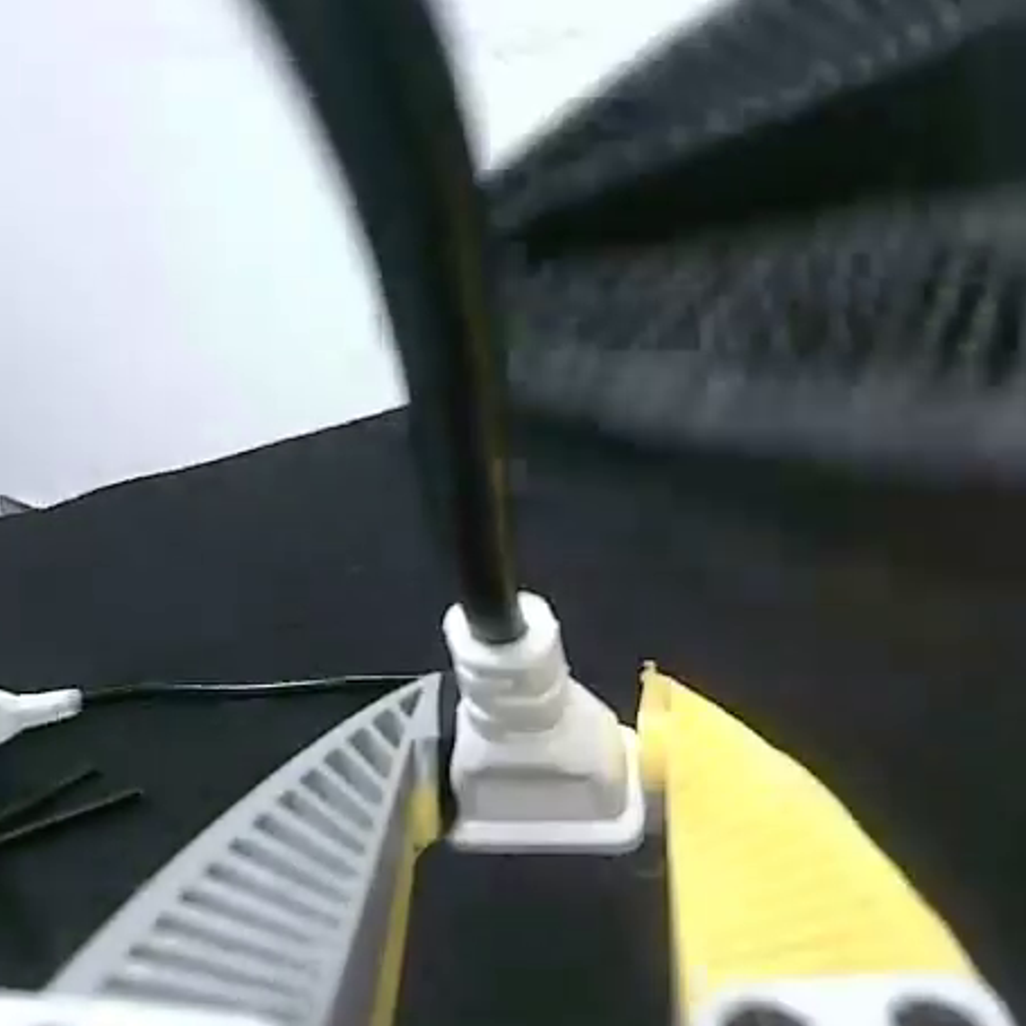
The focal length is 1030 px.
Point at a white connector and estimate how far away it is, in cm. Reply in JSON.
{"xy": [545, 758], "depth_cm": 11.5}
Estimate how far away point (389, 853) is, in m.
0.100
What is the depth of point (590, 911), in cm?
26.8
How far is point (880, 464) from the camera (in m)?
0.071
